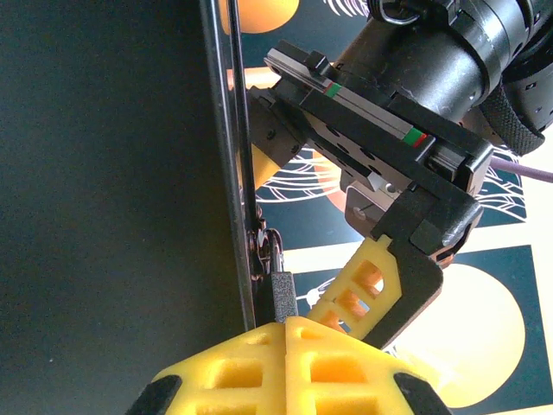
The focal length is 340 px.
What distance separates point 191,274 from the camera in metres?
0.118

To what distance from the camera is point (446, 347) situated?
2.099ft

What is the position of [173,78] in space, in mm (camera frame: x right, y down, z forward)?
(-28, -36, 92)

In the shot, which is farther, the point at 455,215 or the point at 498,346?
the point at 498,346

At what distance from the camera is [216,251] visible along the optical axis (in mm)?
113

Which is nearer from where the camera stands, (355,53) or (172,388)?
(172,388)

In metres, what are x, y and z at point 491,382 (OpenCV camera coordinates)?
(0.408, 0.325, 0.641)

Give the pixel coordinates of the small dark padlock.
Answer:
(282, 298)

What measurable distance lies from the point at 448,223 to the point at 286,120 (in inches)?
4.21

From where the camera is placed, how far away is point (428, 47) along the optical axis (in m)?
0.119

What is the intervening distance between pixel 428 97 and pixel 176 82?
0.084 m

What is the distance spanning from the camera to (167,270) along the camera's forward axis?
0.118m

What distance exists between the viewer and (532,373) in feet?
2.126

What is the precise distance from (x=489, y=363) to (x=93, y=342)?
73.8 centimetres

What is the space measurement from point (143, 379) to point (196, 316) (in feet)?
0.141

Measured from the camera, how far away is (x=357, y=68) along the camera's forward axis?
12.7cm

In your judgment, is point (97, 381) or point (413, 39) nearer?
point (413, 39)

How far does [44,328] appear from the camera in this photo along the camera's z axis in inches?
5.10
